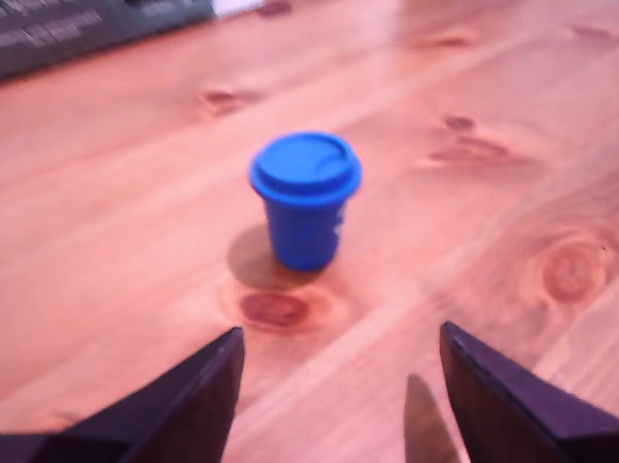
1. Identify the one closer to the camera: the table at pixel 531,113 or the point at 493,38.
table at pixel 531,113
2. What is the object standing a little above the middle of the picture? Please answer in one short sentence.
It is a small blue cup with a lid.
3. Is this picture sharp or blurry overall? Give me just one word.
Blurry
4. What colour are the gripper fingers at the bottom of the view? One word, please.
Black
